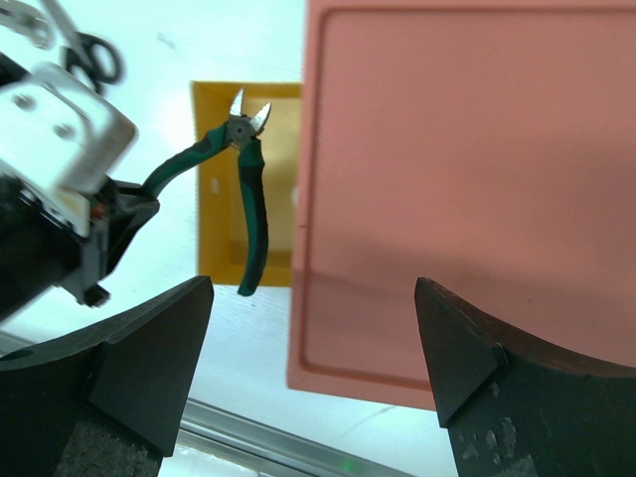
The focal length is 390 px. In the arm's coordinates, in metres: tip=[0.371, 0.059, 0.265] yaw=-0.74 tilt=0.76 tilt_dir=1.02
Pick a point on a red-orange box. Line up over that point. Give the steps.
Red-orange box: pixel (467, 179)
Going straight down, the gripper lands at: (327, 267)
Gap right in the picture ≈ 0.061 m
Gap up in the picture ≈ 0.040 m
Picture right, in the arm's axes = (cos(yaw), sin(yaw)) = (cos(-0.74), sin(-0.74)) = (0.738, -0.674)
Picture up, in the arm's axes = (-sin(yaw), cos(yaw)) = (0.674, 0.738)
Move = gap right · picture right + gap up · picture up = 0.061 · (0.738, -0.674) + 0.040 · (0.674, 0.738) = (0.072, -0.012) m
New position = tip + move = (0.371, 0.059) + (0.072, -0.012) = (0.443, 0.047) m
Distance to move = √(0.072² + (-0.012)²) = 0.073 m
Lined up before moving (within 0.02 m)? 0.073 ≥ 0.02, so no
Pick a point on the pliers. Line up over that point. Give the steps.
Pliers: pixel (249, 190)
Going straight down, the gripper lands at: (327, 267)
Gap right in the picture ≈ -0.073 m
Gap up in the picture ≈ 0.034 m
Picture right, in the arm's axes = (cos(yaw), sin(yaw)) = (cos(-0.74), sin(-0.74)) = (0.738, -0.674)
Picture up, in the arm's axes = (-sin(yaw), cos(yaw)) = (0.674, 0.738)
Move = gap right · picture right + gap up · picture up = -0.073 · (0.738, -0.674) + 0.034 · (0.674, 0.738) = (-0.031, 0.074) m
New position = tip + move = (0.371, 0.059) + (-0.031, 0.074) = (0.340, 0.133) m
Distance to move = √((-0.031)² + 0.074²) = 0.080 m
Lined up before moving (within 0.02 m)? 0.080 ≥ 0.02, so no
